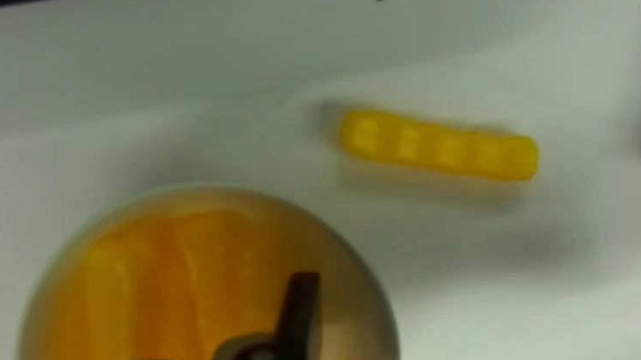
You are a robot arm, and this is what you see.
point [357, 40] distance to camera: 7 inches
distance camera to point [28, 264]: 7 inches
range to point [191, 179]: 7 inches
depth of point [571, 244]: 7 inches
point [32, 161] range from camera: 7 inches
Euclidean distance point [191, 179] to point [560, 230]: 4 inches
